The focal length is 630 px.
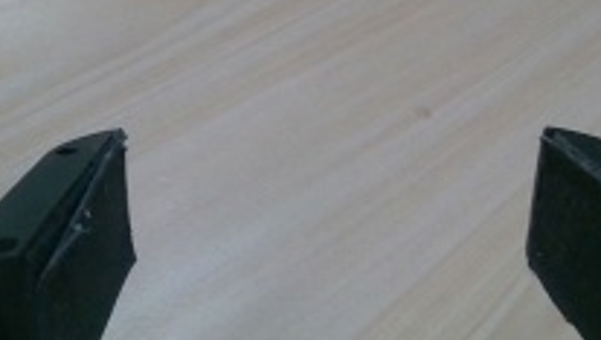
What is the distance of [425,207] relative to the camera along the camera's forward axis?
215 millimetres

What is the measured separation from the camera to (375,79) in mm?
241

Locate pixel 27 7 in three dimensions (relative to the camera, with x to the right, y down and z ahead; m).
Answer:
(-0.097, -0.058, 0.215)

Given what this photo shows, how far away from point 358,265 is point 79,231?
0.421 ft

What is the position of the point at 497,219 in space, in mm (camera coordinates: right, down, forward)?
(67, 17, 221)

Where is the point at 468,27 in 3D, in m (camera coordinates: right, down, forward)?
(0.072, -0.062, 0.272)

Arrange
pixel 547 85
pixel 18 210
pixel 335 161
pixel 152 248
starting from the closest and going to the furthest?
pixel 18 210, pixel 152 248, pixel 335 161, pixel 547 85

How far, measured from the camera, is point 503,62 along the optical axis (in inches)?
10.49

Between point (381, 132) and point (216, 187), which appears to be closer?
point (216, 187)

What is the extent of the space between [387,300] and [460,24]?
0.446ft

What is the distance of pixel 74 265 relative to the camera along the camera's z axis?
0.08 meters

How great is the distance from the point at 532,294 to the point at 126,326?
127 mm

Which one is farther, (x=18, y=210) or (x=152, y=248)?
(x=152, y=248)

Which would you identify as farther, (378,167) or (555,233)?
(378,167)

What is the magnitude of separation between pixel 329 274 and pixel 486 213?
6.4cm

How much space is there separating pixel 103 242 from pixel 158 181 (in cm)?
10.7

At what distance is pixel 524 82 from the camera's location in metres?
0.26

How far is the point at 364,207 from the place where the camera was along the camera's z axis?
20.9cm

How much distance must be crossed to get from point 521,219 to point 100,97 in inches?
5.88

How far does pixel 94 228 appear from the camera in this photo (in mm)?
84

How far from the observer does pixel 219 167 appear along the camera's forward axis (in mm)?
202

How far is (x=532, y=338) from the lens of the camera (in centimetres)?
20.0

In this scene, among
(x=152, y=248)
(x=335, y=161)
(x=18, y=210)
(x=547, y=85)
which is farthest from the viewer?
(x=547, y=85)
